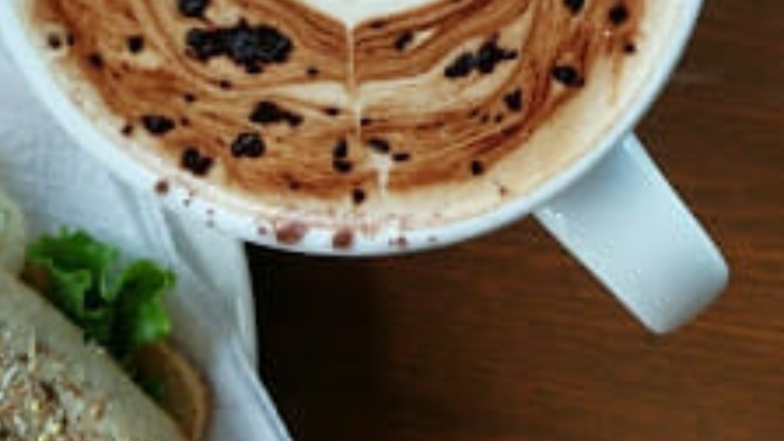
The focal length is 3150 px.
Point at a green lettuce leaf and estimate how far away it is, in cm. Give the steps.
Pixel: (106, 292)
Edges: (36, 239), (162, 337)
Apparent size = √((162 − 36)² + (337 − 239)²) = 160 px
True size ≈ 2.4 cm
Depth = focal length × true size ÷ apparent size = 3150 × 2.4 ÷ 160 = 47.2 cm
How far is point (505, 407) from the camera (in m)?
0.48
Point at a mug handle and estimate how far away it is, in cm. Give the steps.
Pixel: (638, 239)
Edges: (582, 176), (698, 309)
Apparent size = √((698 − 582)² + (309 − 176)²) = 176 px
True size ≈ 2.3 cm
Depth = focal length × true size ÷ apparent size = 3150 × 2.3 ÷ 176 = 41.2 cm
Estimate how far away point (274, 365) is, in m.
0.48
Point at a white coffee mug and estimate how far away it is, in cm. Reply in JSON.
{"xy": [579, 190], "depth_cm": 40.9}
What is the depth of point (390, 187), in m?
0.41
